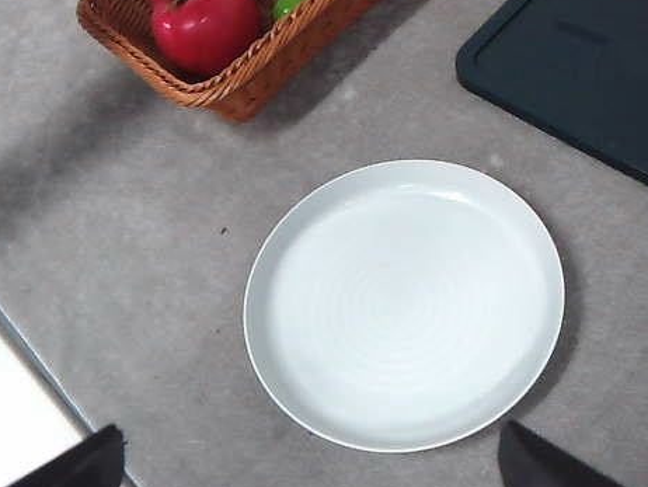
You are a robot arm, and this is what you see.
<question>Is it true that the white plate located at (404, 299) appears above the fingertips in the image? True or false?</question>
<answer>true</answer>
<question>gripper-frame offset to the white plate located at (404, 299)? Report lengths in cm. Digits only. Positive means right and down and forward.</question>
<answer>[5.6, 7.0, 24.8]</answer>
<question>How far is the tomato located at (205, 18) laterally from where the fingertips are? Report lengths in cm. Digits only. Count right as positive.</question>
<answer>-7.5</answer>
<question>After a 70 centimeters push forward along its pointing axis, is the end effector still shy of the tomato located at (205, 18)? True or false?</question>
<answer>false</answer>
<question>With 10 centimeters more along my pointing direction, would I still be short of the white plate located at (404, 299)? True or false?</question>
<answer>true</answer>
